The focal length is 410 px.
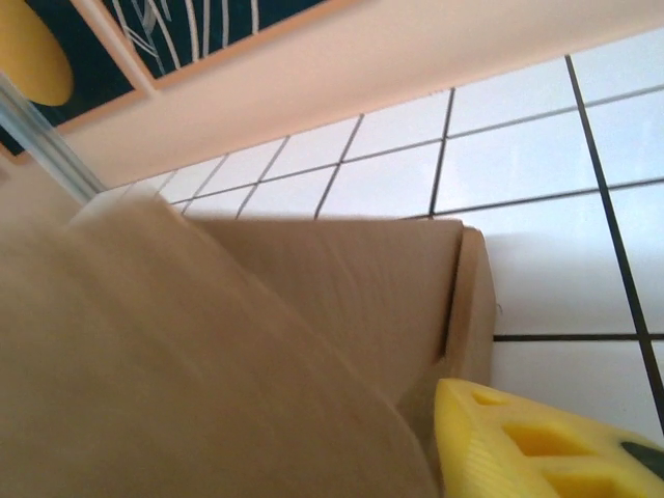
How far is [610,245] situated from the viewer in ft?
0.661

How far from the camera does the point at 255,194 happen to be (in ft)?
1.383

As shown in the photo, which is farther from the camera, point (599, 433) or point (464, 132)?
point (464, 132)

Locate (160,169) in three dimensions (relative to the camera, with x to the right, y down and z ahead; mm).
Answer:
(-269, -132, 641)

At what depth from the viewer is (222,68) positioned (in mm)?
510

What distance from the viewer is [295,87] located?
49.8 centimetres

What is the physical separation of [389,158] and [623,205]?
18.6 cm

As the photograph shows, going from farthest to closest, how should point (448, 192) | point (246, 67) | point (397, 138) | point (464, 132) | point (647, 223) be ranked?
point (246, 67), point (397, 138), point (464, 132), point (448, 192), point (647, 223)

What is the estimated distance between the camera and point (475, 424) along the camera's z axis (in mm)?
70

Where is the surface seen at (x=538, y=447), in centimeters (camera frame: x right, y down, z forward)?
(3.6, 3.4, 7.1)

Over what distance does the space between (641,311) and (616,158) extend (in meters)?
0.115

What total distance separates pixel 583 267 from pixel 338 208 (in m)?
0.184

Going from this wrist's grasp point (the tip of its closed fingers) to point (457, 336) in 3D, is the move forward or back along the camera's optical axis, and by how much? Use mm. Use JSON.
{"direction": "forward", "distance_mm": 52}

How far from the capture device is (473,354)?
151 millimetres

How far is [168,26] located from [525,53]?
1.333ft

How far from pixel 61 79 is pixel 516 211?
2.168 ft

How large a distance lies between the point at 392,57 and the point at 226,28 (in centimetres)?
19.7

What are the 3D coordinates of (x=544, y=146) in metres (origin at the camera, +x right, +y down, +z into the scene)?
(0.146, -0.073, 0.280)

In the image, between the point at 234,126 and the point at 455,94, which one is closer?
the point at 455,94

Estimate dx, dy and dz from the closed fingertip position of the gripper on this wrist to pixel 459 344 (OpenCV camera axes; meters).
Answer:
(0.042, -0.002, 0.050)

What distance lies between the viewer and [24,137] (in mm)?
659

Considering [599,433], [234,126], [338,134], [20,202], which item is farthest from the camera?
[20,202]

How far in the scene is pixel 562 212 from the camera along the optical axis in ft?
0.755

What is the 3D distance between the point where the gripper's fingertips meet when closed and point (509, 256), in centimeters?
16.5

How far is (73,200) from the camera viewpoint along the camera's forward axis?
0.724 metres

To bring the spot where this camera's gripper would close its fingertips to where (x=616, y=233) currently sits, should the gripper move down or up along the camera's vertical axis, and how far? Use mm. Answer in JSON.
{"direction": "up", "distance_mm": 44}

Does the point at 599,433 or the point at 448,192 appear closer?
the point at 599,433
